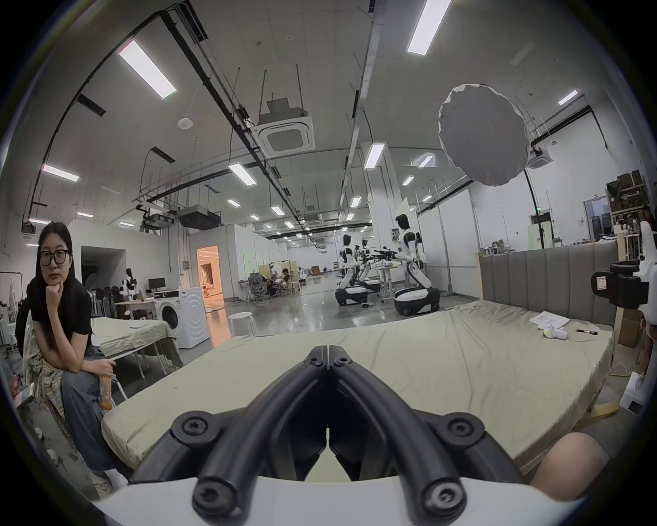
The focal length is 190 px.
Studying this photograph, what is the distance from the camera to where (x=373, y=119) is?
5024mm

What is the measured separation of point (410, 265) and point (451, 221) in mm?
1297

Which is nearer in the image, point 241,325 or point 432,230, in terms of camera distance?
point 241,325

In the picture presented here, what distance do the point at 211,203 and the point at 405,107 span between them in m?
8.682

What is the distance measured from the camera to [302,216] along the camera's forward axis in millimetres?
9684

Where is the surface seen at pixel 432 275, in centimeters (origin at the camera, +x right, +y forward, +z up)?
(244.5, 417.5, -28.2)

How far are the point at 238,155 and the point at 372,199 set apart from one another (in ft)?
16.354

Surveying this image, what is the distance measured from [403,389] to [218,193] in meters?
9.986

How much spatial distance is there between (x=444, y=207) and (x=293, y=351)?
364.9 centimetres

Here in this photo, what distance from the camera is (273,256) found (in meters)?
8.746

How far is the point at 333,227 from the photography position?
29.382 feet

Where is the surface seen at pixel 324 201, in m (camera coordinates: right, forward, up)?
(-0.232, 9.582, 3.179)

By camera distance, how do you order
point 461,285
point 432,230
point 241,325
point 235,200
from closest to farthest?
point 241,325 < point 461,285 < point 432,230 < point 235,200

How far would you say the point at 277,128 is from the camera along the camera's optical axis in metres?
2.690

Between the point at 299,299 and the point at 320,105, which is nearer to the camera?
the point at 320,105

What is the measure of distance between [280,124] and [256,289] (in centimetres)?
570.6

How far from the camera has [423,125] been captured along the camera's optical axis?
5.137 meters

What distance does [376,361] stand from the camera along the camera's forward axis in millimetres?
738

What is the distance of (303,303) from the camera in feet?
17.755

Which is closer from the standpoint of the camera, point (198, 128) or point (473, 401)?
point (473, 401)

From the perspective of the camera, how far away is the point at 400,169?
7.701 m

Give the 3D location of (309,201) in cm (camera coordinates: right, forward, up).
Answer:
(-98.4, 958.6, 317.1)

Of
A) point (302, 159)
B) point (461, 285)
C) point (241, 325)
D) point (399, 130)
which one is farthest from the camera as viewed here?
point (302, 159)
